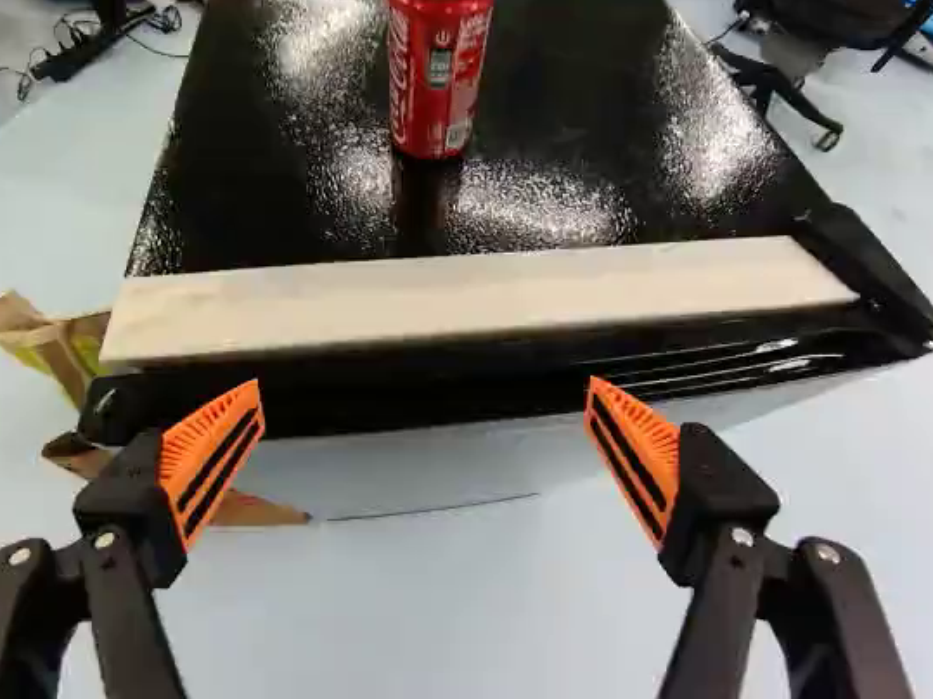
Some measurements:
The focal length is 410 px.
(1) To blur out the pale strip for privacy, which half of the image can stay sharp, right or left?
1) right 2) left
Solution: 1) right
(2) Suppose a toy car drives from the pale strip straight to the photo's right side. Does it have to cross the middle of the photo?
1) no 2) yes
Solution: 2) yes
